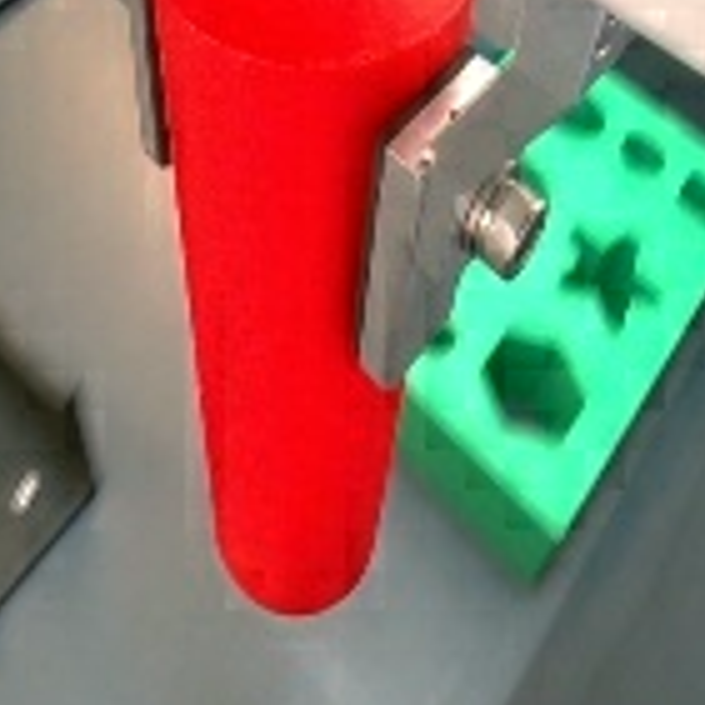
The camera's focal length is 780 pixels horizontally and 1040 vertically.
**Which of the point at (127, 277) and the point at (67, 47) is at the greater distance from the camera? Use a full sentence.**
Measured from the camera, the farther of the point at (127, 277) and the point at (67, 47) is the point at (67, 47).

**Let me know the depth of the point at (492, 292). Use a full sentence.**
The distance from the camera to the point at (492, 292) is 0.43 m.

**Which is the far one, the point at (697, 247) or the point at (17, 392)? Use a full sentence.**
Between the point at (697, 247) and the point at (17, 392), the object deeper in the scene is the point at (697, 247).

**Does the point at (247, 337) lie beyond 0.07 m of the camera?**
yes

**Depth of the point at (77, 357) from the viewer? Use a full sentence.**
The z-distance from the camera to the point at (77, 357) is 0.44 m.

